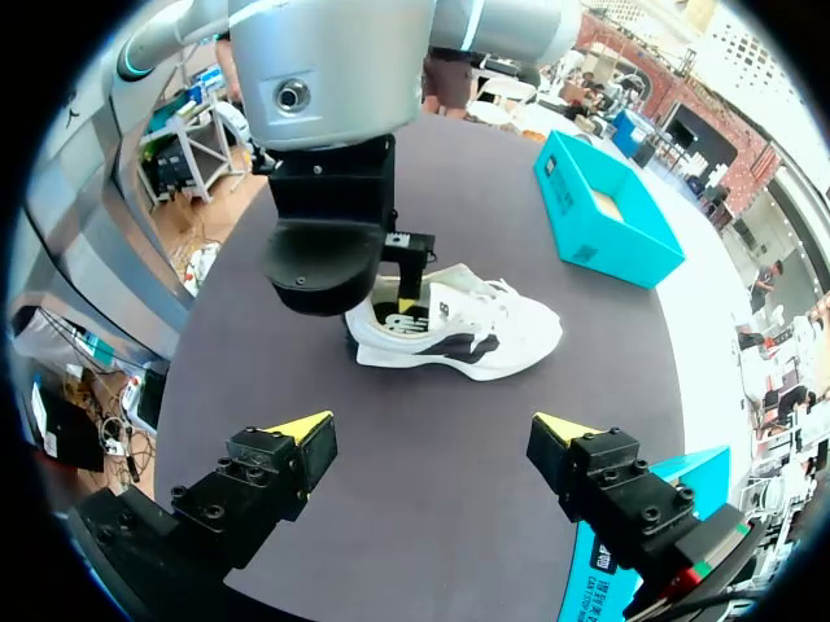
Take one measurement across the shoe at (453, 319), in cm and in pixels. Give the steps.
Physical size ≈ 12.2 cm
Edge pixels: (448, 364), (461, 264)
Size in the image = √((461 - 448)² + (364 - 264)²) = 101 px
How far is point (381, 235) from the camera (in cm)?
15.1
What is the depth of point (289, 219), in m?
0.14
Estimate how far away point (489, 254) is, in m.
0.46
